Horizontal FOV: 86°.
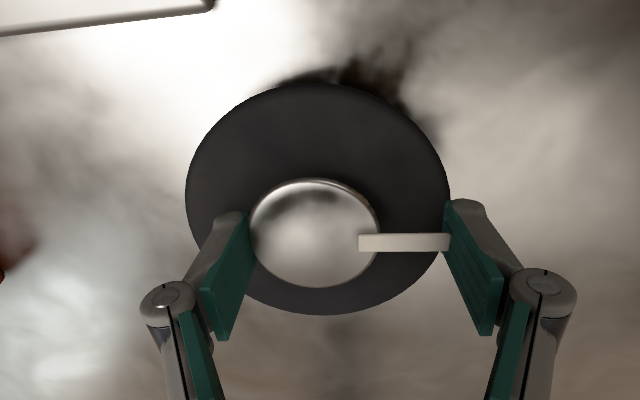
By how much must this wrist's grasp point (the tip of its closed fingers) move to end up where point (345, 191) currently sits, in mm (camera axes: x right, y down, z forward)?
(-1, -19, -14)

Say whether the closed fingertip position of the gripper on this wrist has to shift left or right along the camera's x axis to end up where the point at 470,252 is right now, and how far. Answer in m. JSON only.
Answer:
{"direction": "right", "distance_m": 0.037}

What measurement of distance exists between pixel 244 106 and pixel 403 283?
10.0 cm

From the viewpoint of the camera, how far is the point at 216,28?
13.2cm

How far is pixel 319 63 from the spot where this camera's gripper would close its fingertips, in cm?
7.1

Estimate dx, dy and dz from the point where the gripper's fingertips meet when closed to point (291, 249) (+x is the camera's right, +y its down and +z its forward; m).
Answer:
(-0.021, 0.003, 0.000)

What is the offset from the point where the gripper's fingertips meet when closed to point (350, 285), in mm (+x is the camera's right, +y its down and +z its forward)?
(4, 23, 21)

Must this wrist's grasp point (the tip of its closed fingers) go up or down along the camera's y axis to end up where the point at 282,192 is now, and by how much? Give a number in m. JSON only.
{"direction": "up", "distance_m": 0.019}

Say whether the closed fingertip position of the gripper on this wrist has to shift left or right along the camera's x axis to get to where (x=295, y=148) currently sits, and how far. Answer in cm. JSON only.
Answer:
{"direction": "left", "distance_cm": 1.9}

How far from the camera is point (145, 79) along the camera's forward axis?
5.66 inches

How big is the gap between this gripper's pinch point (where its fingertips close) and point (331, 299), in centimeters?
4.0

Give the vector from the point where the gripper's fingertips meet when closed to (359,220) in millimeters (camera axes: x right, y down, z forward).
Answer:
(4, -8, -8)

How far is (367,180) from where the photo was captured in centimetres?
13.0

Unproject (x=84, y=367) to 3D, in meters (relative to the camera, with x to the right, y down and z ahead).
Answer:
(-0.170, 0.121, 0.247)

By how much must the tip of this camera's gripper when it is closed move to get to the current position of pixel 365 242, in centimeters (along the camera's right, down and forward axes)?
(0.7, 0.0, -0.7)

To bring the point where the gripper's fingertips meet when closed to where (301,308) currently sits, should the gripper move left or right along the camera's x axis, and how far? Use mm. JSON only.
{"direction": "left", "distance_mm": 19}

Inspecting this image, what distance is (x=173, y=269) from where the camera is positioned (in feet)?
0.64

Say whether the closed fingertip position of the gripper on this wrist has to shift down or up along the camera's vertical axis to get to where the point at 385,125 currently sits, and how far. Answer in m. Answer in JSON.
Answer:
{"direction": "up", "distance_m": 0.042}

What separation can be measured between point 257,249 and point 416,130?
0.07m

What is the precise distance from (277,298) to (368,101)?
100mm
